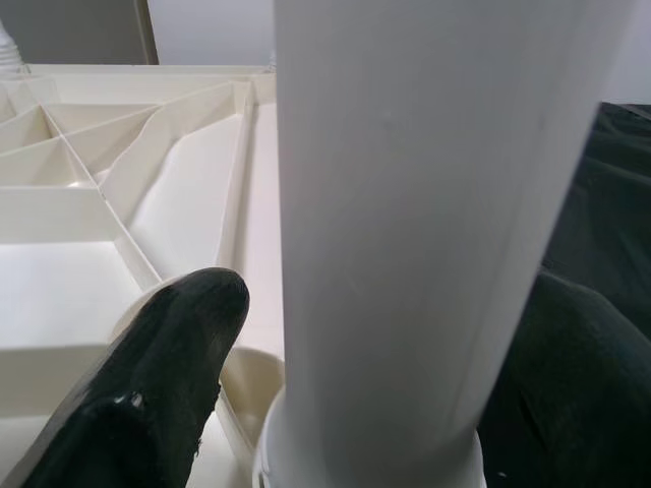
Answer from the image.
From where the picture was taken, point (200,329) is about 2.9 in away.
Measured in 3D, the distance from point (221,308) to point (87,376) is 1.1 in.
In terms of distance to the camera, between point (221,308) and point (87,376) the larger belongs to point (221,308).
Point (238,305) lies at roughly 3.6 in from the camera.
Measured from the camera, point (309,383) is 2.7 in away.
Along the camera's viewing axis, point (550,305) is 2.8 in out.
Point (235,328) appears at a camera distance of 3.5 in.
